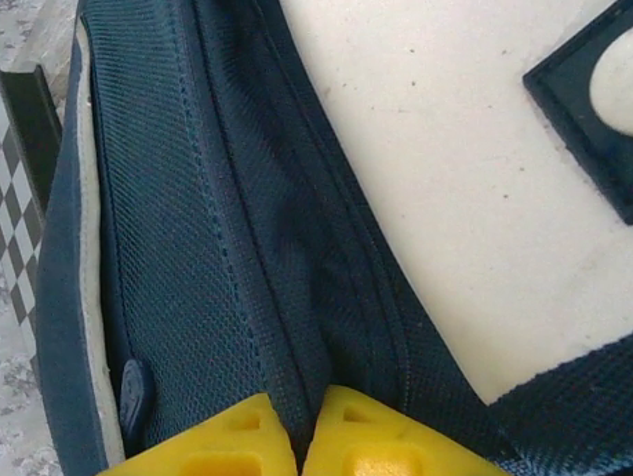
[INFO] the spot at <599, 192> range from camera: 8.7 cm
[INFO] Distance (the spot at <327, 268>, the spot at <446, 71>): 4.5 cm
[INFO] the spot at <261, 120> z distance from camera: 11.9 cm
